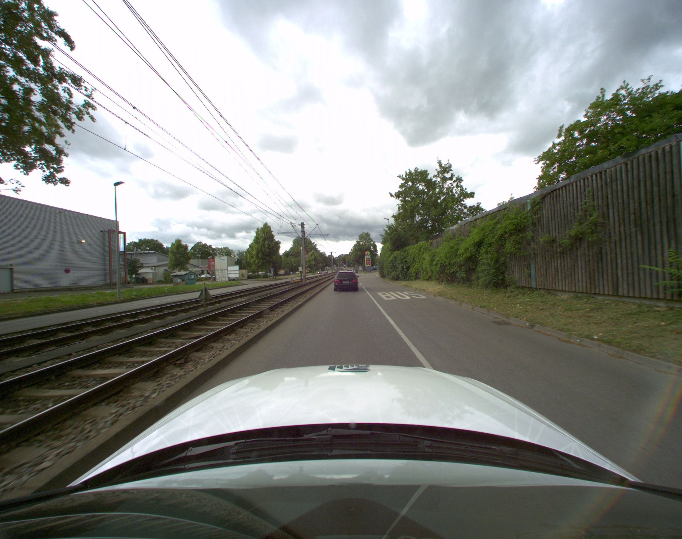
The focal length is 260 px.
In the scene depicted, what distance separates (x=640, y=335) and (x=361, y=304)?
26.4 ft

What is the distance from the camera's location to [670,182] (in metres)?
4.92

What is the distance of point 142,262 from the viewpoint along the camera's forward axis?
6571 centimetres

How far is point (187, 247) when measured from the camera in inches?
2421

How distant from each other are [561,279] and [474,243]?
4343 mm

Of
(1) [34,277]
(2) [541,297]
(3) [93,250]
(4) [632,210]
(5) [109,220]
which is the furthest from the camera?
(5) [109,220]

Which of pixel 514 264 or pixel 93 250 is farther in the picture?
pixel 93 250

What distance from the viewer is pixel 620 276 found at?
5.89 metres

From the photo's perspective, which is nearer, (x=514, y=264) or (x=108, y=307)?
(x=514, y=264)

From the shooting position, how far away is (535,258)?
8.51 meters

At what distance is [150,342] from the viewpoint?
5.74m

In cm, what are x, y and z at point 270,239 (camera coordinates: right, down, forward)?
(-1614, -595, 5480)

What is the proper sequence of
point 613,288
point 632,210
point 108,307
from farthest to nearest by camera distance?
point 108,307, point 613,288, point 632,210

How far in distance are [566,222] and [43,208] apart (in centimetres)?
4369

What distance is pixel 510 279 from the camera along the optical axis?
968 cm

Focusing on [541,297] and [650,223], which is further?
[541,297]

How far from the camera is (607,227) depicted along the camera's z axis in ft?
20.2

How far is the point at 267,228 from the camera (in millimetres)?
54339

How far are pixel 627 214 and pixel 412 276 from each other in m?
19.4

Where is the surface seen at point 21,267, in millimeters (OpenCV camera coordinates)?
(-31859, -70, 25113)

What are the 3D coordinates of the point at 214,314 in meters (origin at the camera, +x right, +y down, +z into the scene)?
(-4.93, 1.72, 9.54)

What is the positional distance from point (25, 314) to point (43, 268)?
2191cm

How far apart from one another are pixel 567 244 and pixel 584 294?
1406 millimetres
